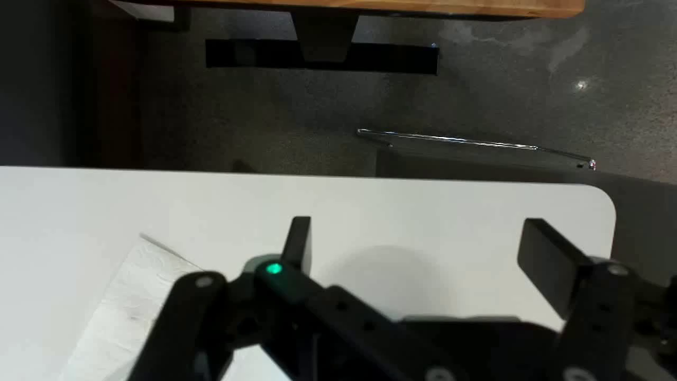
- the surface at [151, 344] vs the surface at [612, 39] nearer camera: The surface at [151, 344]
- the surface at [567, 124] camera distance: 4 feet
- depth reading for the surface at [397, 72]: 4 feet
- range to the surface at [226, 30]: 4 feet
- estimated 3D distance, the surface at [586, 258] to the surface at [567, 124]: 4 feet
